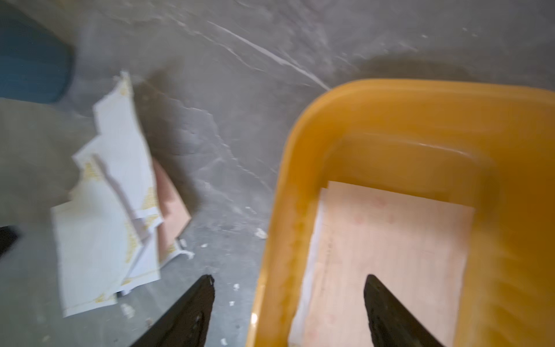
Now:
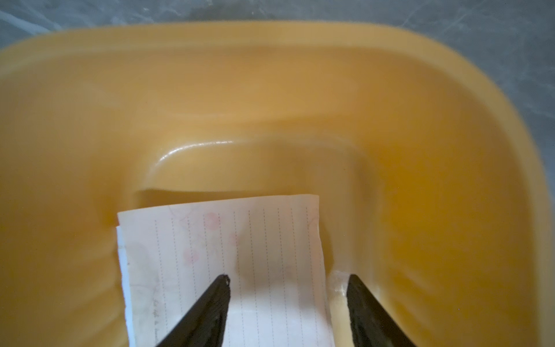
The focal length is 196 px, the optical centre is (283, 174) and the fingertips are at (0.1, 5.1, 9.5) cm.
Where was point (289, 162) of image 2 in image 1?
[429, 162]
